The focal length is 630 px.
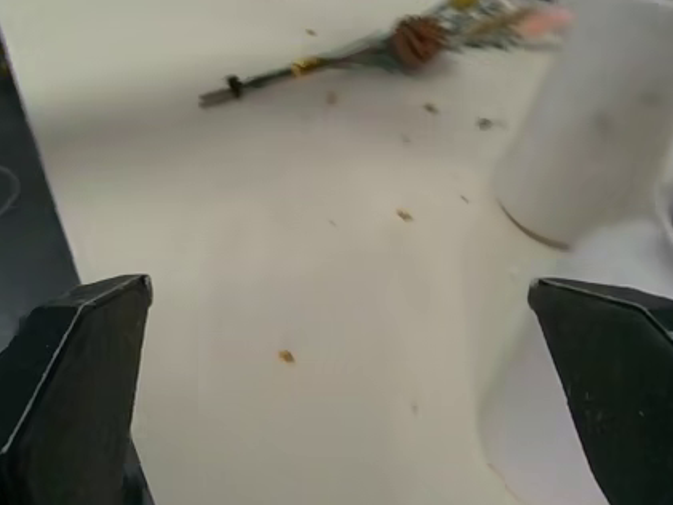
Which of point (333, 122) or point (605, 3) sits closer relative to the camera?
point (605, 3)

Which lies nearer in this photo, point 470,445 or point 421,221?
point 470,445

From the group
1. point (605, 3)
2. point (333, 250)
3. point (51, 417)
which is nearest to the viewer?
point (51, 417)

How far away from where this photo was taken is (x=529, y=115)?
323mm

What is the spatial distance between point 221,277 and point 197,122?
4.94 inches

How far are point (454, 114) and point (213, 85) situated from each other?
6.45 inches

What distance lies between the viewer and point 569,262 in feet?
0.726

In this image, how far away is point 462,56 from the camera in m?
0.471

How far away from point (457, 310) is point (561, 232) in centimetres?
7.1

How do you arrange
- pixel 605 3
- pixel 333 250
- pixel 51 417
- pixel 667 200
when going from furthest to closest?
pixel 333 250 > pixel 605 3 > pixel 667 200 > pixel 51 417

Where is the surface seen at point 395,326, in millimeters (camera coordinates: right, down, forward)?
(28, 36, 311)

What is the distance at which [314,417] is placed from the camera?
10.86 inches

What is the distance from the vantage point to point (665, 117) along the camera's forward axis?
0.288m

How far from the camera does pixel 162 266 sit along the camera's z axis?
319mm

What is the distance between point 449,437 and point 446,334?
0.053 metres

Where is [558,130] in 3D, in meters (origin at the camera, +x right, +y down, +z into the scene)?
(0.106, -0.059, 0.306)

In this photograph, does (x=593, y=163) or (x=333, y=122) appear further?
(x=333, y=122)

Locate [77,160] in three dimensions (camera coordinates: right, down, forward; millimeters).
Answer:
(-153, -54, 362)

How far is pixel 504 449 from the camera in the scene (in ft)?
0.835

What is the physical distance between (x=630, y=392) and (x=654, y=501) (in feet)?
0.041

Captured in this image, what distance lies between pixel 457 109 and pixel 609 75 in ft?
0.515

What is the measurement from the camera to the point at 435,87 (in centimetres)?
44.3

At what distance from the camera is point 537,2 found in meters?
0.533
